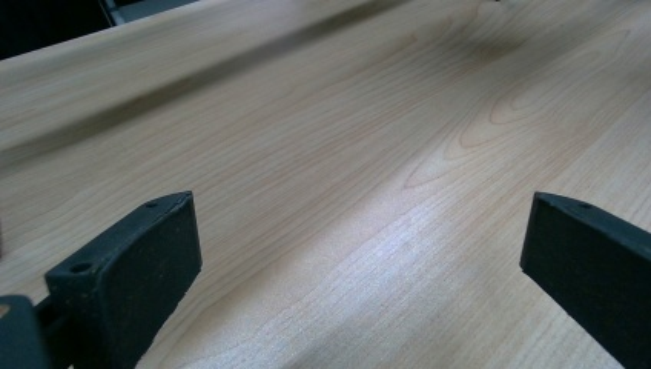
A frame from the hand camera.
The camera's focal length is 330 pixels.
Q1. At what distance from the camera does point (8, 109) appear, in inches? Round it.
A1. 11 in

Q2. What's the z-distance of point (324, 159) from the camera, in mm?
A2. 191 mm

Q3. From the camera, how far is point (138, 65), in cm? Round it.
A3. 32 cm

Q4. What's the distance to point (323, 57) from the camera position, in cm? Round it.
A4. 29 cm

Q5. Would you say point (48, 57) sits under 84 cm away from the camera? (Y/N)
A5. Y

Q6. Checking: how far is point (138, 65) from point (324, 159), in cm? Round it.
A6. 25 cm

